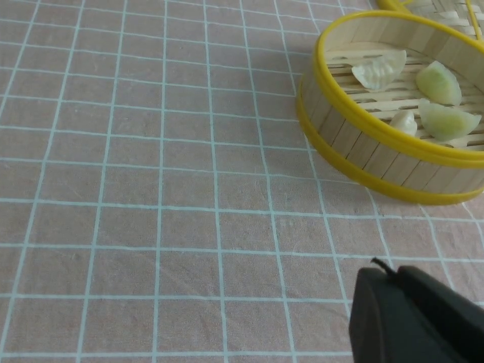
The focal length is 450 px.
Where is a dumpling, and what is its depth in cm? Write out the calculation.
Position in the image: (438, 83)
Opposite edges: (422, 68), (458, 104)
Span in the image = √((458 − 422)² + (104 − 68)²) = 51 px
True span ≈ 5.2 cm
Distance = focal length × true span ÷ span in the image = 450 × 5.2 ÷ 51 = 45.9 cm
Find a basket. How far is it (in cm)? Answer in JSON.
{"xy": [392, 138], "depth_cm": 37.4}
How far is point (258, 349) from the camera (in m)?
0.31
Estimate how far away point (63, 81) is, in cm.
44.6
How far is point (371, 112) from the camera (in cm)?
44.4
